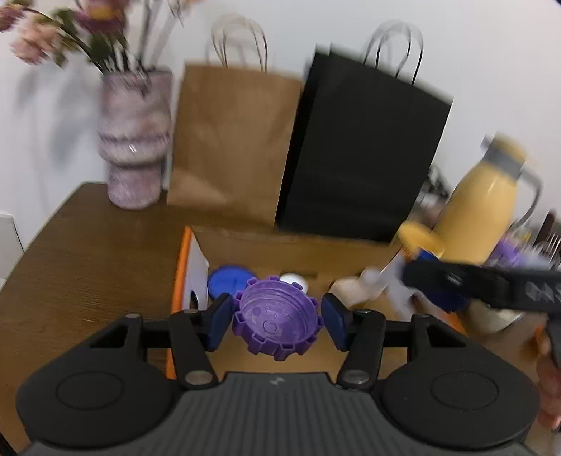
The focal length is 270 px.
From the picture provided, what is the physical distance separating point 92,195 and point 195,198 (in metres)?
0.219

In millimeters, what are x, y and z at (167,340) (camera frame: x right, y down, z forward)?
(-44, 44, 91)

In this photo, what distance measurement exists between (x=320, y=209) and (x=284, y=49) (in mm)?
299

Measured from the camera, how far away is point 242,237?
1.125 feet

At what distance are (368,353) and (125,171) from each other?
445 millimetres

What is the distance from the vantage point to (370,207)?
478 mm

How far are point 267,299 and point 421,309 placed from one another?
28.7 centimetres

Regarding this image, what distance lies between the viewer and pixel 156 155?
0.394m

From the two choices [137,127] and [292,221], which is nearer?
[137,127]

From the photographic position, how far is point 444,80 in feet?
1.438

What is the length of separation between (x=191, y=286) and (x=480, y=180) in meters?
0.492

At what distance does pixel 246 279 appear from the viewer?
1.122 feet

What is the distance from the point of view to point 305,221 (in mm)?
481

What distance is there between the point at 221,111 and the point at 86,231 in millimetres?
299

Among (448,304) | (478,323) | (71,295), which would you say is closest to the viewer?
(448,304)

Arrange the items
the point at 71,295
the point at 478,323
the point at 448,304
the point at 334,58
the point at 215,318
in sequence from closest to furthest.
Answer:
the point at 215,318
the point at 448,304
the point at 71,295
the point at 334,58
the point at 478,323

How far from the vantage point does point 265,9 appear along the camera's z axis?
34.8 cm

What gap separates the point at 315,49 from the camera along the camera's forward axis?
15.03 inches

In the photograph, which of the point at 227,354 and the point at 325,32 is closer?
the point at 227,354

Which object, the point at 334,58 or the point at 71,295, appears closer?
the point at 71,295

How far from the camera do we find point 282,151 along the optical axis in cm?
43.9

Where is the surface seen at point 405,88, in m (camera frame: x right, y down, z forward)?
(0.206, -0.230, 0.360)

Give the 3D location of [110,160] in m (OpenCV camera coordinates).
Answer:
(-0.273, -0.110, 0.357)
